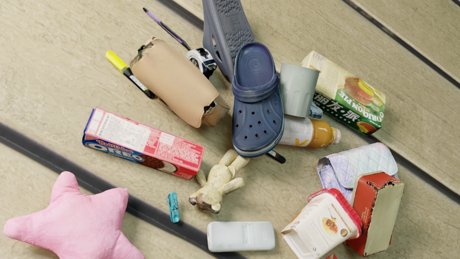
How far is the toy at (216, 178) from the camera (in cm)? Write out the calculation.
Edges: (248, 158), (201, 210)
Real span parallel to the image plane: about 13.6 cm
Span in pixels = sqrt((248 - 201)^2 + (210 - 158)^2) = 70 px
Focal length: about 410 px
Distance = focal length * real span / span in pixels = 410 * 13.6 / 70 = 79.7 cm
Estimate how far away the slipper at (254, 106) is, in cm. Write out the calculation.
Edges: (257, 42), (258, 156)
Real span parallel to the image plane: about 22.9 cm
Span in pixels = sqrt((258 - 257)^2 + (156 - 42)^2) = 114 px
Distance = focal length * real span / span in pixels = 410 * 22.9 / 114 = 82.4 cm
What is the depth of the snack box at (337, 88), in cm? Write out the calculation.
Edges: (300, 65), (384, 116)
Real span parallel to the image plane: about 24.8 cm
Span in pixels = sqrt((384 - 300)^2 + (116 - 65)^2) = 98 px
Distance = focal length * real span / span in pixels = 410 * 24.8 / 98 = 103.8 cm
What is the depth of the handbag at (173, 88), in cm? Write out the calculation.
Edges: (139, 48), (219, 121)
Real span parallel to the image plane: about 20.7 cm
Span in pixels = sqrt((219 - 139)^2 + (121 - 48)^2) = 108 px
Distance = focal length * real span / span in pixels = 410 * 20.7 / 108 = 78.6 cm
